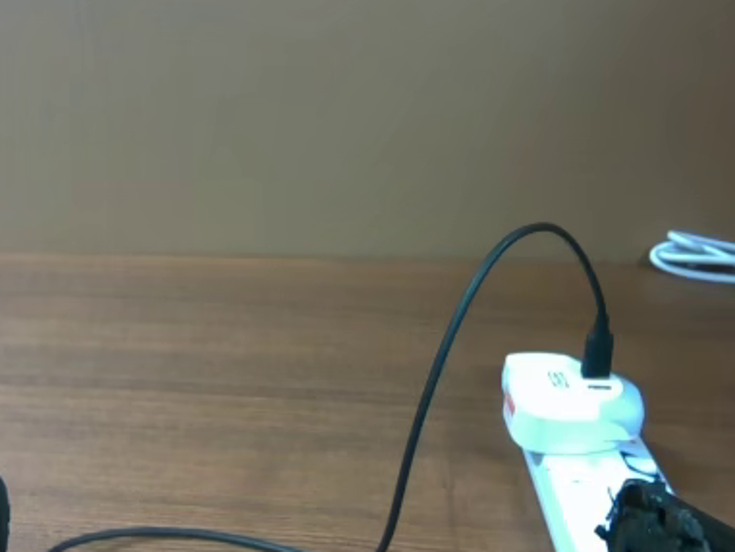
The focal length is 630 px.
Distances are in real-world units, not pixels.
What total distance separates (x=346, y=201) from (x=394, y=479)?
1.054 feet

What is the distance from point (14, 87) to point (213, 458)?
0.416 m

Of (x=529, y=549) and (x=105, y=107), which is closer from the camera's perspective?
(x=529, y=549)

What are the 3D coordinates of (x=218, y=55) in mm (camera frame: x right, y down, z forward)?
(-134, -198, 552)

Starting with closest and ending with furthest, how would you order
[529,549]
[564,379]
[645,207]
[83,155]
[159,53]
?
[529,549] < [564,379] < [159,53] < [83,155] < [645,207]

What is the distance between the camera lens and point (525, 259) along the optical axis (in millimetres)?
650

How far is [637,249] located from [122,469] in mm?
529

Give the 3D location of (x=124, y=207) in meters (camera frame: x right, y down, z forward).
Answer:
(-0.245, -0.069, 0.611)

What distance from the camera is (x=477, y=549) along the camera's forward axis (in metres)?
0.320

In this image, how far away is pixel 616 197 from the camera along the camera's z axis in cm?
62.8

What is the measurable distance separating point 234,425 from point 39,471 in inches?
4.62

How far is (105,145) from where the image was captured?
1.912 feet

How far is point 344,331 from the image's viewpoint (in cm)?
50.9

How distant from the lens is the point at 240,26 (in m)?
0.542

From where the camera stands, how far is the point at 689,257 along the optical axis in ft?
2.068

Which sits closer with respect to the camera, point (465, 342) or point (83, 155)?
point (465, 342)

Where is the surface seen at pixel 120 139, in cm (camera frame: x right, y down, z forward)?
(-23.7, -13.1, 58.2)

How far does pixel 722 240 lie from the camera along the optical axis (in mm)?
652

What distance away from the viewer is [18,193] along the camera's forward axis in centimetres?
60.1

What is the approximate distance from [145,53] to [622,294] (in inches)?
19.02

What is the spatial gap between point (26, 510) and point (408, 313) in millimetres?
324

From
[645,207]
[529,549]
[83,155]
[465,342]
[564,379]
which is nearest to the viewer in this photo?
[529,549]

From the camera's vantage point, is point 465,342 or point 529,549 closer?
point 529,549
